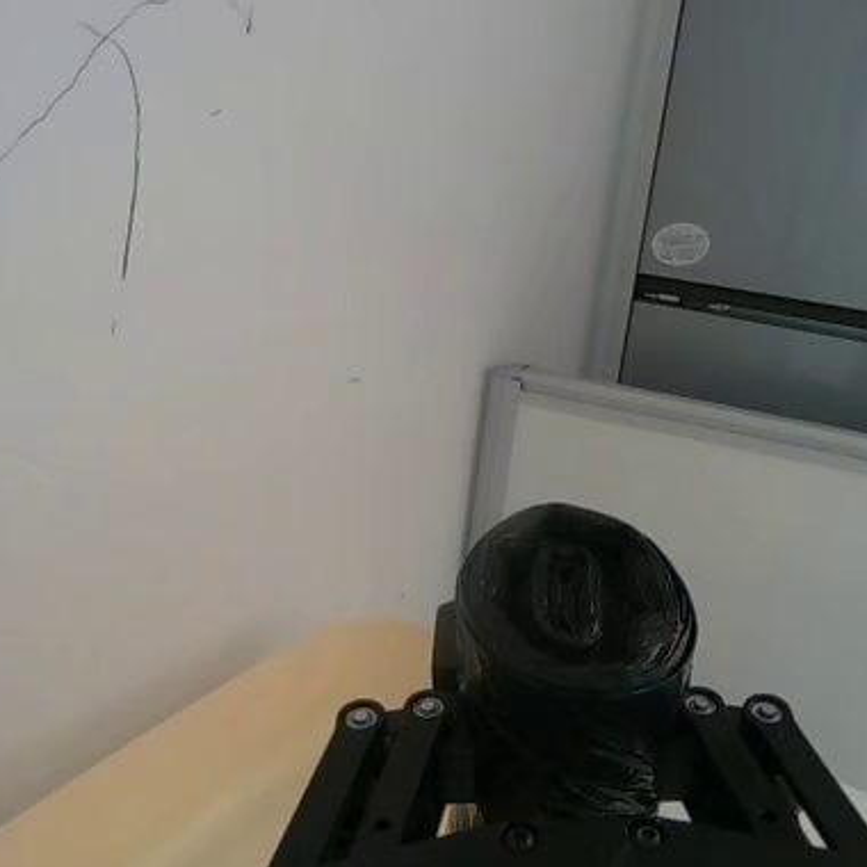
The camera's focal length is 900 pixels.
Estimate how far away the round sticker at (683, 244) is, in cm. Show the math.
Real span: about 6.9 cm
Edge pixels: (649, 244), (708, 244)
Span in the image = 708 - 649 = 59 px
Depth = focal length * real span / span in the image = 900 * 6.9 / 59 = 105.3 cm
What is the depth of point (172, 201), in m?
0.429
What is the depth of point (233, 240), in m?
0.474
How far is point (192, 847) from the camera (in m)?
0.537
